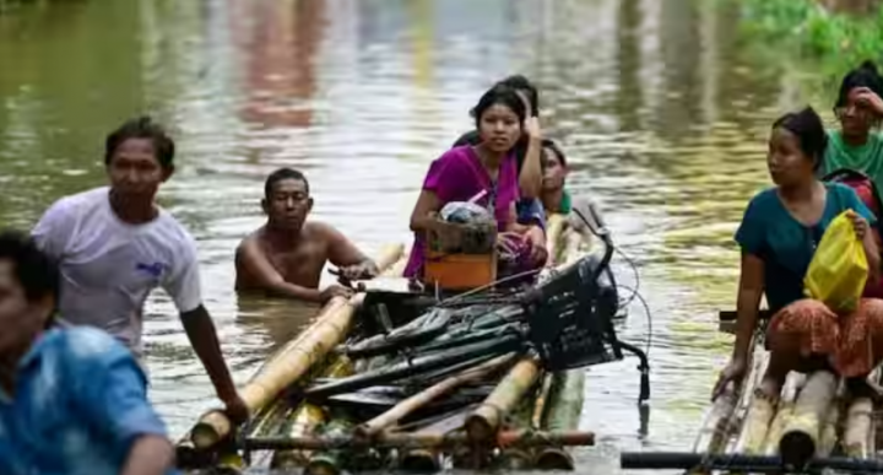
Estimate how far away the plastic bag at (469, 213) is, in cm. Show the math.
Endpoints: (438, 214), (492, 213)
Real size ≈ 23.4 cm
Size in pixels = √((492 − 438)² + (214 − 213)²) = 54 px
Focal length ≈ 4270 px
Depth = focal length × real size ÷ size in pixels = 4270 × 23.4 ÷ 54 = 1850.3 cm
